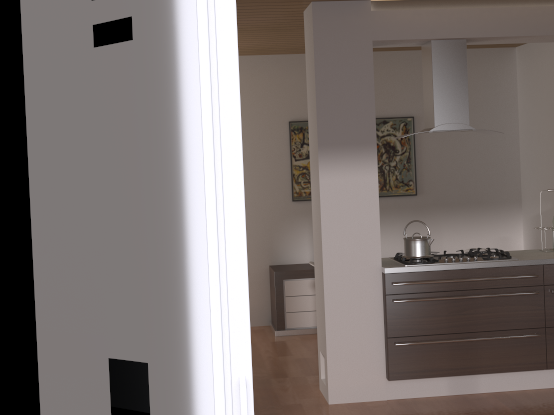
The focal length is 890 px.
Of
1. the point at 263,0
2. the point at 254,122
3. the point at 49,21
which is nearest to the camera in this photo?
the point at 49,21

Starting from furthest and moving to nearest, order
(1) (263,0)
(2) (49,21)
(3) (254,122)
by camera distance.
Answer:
(3) (254,122) → (1) (263,0) → (2) (49,21)

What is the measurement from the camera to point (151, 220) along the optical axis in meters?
2.40

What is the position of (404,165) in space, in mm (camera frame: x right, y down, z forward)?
(1289, -427, 8968)

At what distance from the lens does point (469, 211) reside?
9.08 metres

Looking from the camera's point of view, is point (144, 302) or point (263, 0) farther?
point (263, 0)

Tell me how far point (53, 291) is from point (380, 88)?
6.89m

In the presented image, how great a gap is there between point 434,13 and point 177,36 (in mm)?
3910

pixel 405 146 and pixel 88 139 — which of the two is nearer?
pixel 88 139

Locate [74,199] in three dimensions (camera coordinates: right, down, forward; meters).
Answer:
(-0.54, -0.02, 2.37)

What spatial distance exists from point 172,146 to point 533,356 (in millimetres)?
4359

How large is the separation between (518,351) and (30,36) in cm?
459

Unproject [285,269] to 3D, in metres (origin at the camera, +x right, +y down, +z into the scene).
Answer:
(0.08, 0.59, 8.48)

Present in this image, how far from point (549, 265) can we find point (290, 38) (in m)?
3.00

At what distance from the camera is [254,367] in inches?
282

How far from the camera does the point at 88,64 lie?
2.36 meters

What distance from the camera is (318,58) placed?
19.3ft

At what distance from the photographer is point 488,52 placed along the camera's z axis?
355 inches

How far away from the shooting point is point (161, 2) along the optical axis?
2372 mm

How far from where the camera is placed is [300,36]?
754 cm

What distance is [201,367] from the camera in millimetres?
2433

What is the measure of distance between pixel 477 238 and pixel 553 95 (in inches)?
67.1
